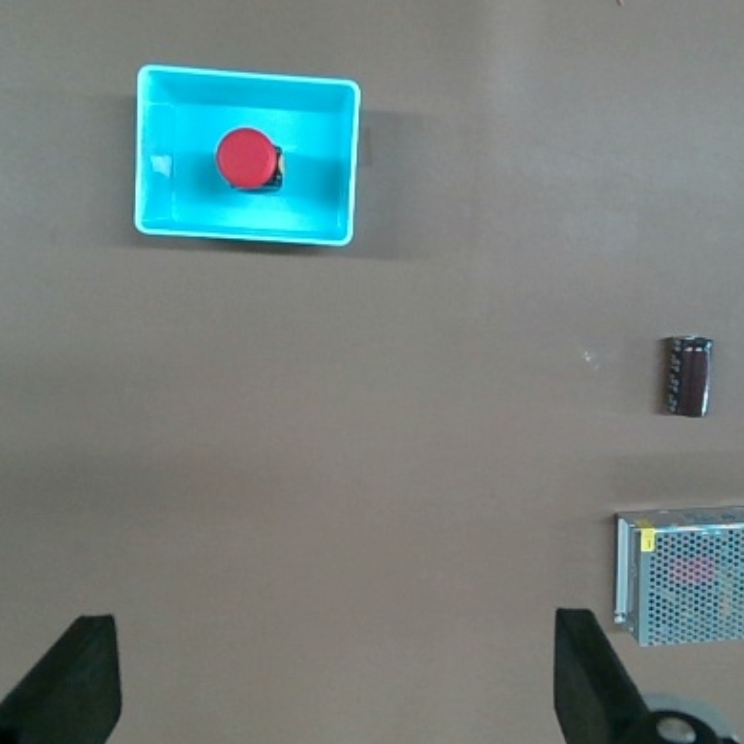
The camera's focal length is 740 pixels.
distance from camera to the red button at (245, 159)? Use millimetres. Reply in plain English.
The distance between the lens and the red button at (245, 159) is 477 millimetres.
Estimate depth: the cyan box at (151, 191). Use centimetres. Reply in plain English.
The range from the camera to the cyan box at (151, 191) is 50.8 centimetres.
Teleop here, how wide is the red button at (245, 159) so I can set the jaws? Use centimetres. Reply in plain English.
The width across the red button at (245, 159) works out to 4.3 centimetres.
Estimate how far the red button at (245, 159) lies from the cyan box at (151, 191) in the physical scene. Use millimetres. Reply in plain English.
The direct distance between the cyan box at (151, 191) and the red button at (245, 159) works out to 78 millimetres.
